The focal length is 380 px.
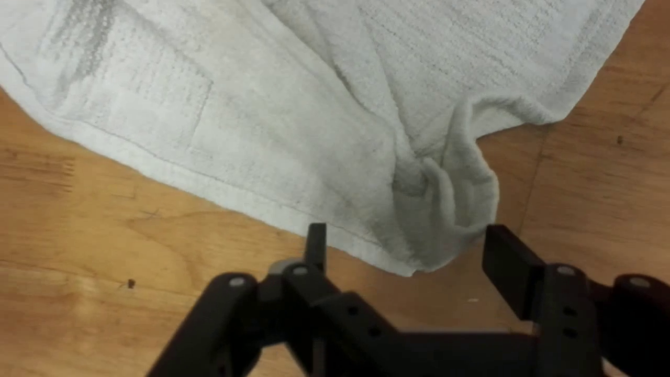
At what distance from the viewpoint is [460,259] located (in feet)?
0.735

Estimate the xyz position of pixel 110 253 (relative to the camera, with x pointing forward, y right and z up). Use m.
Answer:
(0.233, -0.137, -0.038)

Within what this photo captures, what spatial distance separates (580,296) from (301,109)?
0.154m

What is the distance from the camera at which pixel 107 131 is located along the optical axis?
0.218 metres

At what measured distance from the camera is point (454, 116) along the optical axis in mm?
204

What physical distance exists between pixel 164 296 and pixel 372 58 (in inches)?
7.37

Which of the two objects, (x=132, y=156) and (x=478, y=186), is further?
(x=132, y=156)

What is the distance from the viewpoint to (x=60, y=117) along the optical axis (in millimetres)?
213

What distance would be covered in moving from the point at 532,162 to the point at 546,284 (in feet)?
0.392

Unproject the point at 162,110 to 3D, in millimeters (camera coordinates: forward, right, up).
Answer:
(216, -98, 45)

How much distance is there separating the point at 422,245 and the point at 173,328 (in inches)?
6.36

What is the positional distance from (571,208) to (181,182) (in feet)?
0.730

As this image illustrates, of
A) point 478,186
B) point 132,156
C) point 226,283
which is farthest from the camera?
point 132,156

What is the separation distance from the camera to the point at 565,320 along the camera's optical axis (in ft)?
0.298

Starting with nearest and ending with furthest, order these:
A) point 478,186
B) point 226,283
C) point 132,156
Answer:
point 226,283 < point 478,186 < point 132,156

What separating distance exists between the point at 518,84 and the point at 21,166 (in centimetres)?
28.7

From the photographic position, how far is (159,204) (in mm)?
226

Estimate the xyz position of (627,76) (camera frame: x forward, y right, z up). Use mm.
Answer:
(204, 154, 61)

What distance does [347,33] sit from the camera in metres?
0.201

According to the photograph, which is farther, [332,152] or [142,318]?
[142,318]

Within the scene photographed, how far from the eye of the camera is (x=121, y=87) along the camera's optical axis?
0.213 metres

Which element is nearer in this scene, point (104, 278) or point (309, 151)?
point (309, 151)

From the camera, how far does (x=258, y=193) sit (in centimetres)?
22.2
